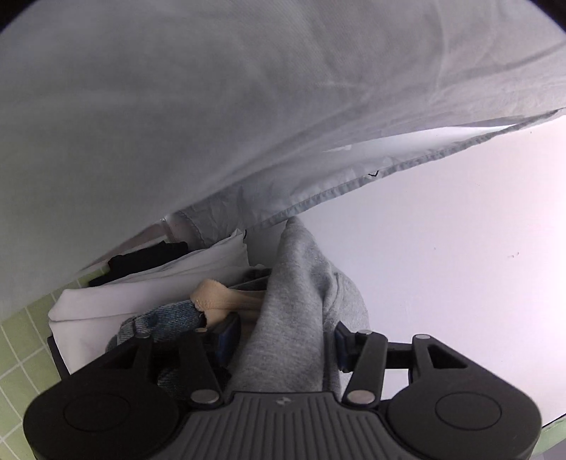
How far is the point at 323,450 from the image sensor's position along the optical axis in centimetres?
4.3

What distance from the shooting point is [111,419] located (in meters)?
0.044

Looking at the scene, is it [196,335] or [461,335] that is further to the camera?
[461,335]

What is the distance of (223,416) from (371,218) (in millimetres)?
283

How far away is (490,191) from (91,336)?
1.357 feet

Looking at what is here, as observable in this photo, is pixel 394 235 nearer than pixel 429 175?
No

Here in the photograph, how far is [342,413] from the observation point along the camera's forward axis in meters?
0.054

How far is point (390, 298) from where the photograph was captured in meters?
0.316

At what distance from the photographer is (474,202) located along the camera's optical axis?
0.810 feet

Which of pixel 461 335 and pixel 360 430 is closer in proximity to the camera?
pixel 360 430

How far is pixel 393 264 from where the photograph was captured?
0.303 metres

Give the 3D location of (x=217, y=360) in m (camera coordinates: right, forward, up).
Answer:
(-0.025, 0.092, -0.039)

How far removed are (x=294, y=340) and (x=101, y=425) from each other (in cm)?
8.1

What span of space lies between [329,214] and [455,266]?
0.172m

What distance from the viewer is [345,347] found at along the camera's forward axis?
0.110m

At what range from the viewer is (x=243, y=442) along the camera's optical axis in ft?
0.150

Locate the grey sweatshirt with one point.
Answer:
(301, 283)

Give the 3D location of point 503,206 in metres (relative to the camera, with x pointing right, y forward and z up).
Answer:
(0.268, 0.232, 0.063)
